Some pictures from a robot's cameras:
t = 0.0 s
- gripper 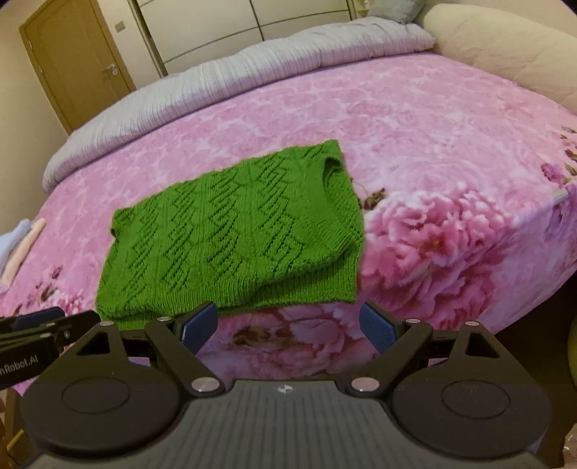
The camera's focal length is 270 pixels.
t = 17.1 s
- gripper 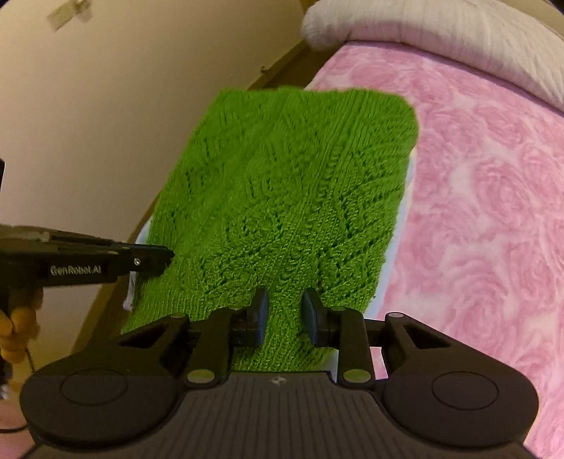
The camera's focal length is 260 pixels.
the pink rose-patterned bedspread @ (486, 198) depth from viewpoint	27 cm
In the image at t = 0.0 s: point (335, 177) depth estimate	36 cm
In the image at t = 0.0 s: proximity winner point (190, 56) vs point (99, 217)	point (99, 217)
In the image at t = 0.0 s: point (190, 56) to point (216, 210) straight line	211 cm
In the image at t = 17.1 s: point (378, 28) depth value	44 cm
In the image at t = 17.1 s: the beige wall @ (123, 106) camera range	85 cm
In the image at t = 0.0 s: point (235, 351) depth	32 cm
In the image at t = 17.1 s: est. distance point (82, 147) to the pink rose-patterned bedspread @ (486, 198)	119 cm
